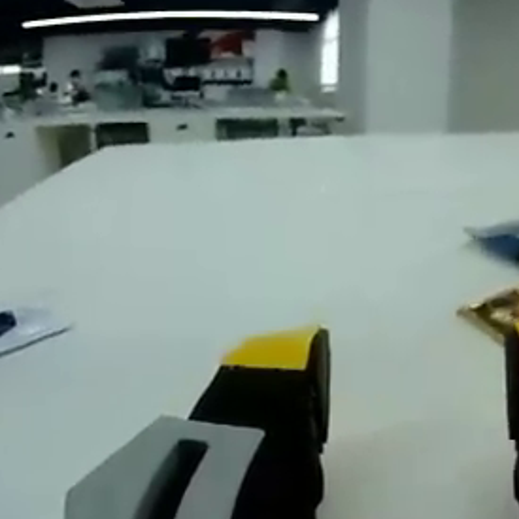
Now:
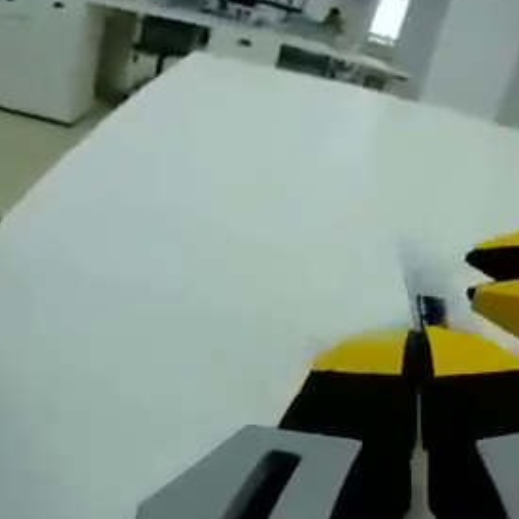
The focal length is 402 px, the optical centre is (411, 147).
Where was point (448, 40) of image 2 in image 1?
[376, 69]
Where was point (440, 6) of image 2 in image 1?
[362, 38]
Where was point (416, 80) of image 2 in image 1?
[355, 116]
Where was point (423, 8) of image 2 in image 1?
[349, 45]
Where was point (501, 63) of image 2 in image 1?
[435, 75]
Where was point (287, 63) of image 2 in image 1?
[234, 135]
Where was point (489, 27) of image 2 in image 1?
[413, 44]
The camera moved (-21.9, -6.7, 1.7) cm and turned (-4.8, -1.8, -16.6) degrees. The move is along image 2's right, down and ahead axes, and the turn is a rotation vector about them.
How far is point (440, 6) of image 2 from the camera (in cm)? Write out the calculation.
Same point in image 1: (362, 38)
Lens distortion: too large to triangulate
Depth ≈ 276.4 cm
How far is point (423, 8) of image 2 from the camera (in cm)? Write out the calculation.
Same point in image 1: (349, 45)
Lens distortion: too large to triangulate
Depth ≈ 297.5 cm
